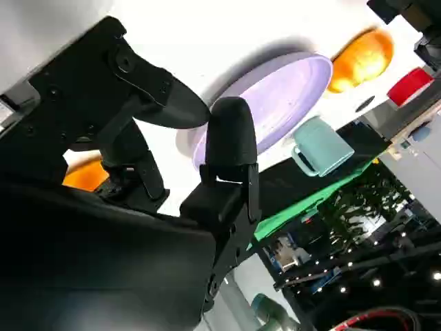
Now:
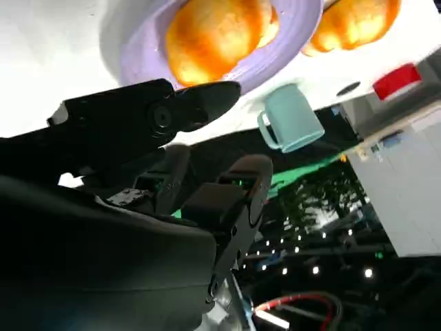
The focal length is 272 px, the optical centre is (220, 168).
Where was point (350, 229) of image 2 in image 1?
[402, 231]
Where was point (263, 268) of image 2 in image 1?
[319, 290]
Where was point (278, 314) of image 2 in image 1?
out of view
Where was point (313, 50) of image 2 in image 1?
[329, 94]
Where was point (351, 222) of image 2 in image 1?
[401, 223]
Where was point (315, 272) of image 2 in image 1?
[376, 285]
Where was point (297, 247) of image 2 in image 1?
[350, 262]
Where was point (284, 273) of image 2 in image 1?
[343, 292]
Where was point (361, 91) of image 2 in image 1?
[377, 102]
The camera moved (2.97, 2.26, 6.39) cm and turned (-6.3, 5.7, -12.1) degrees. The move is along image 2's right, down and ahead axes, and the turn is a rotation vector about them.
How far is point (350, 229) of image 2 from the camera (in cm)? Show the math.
Match in image 1: (402, 231)
Lens distortion: small
Without the rotation = (402, 231) rotated by (6.3, -5.7, 12.1) degrees = (349, 229)
Disparity in x = 349 − 350 = -1 px, too small to triangulate
Depth by eye ≈ 387.5 cm
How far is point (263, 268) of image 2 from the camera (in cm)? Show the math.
Match in image 1: (319, 290)
Lens distortion: small
Without the rotation = (319, 290) rotated by (6.3, -5.7, 12.1) degrees = (263, 267)
Disparity in y = 267 − 268 = -1 px, too small to triangulate
Depth by eye ≈ 456.5 cm
